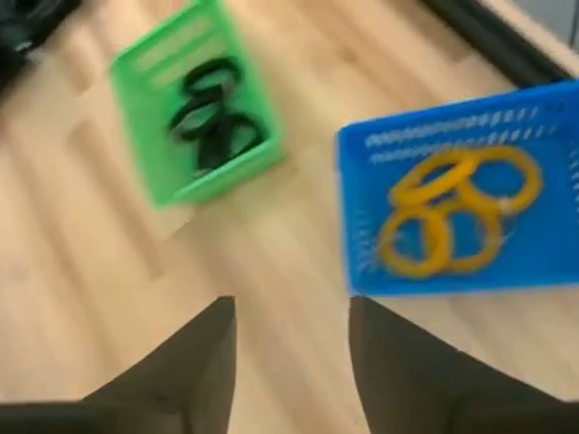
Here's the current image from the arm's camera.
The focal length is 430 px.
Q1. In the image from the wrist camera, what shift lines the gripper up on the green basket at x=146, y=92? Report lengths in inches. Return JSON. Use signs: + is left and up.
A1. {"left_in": 4, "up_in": 2}

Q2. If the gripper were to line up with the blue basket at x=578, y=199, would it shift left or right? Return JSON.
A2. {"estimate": "right"}

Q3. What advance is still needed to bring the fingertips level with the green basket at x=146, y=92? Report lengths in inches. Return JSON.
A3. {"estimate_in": 13}

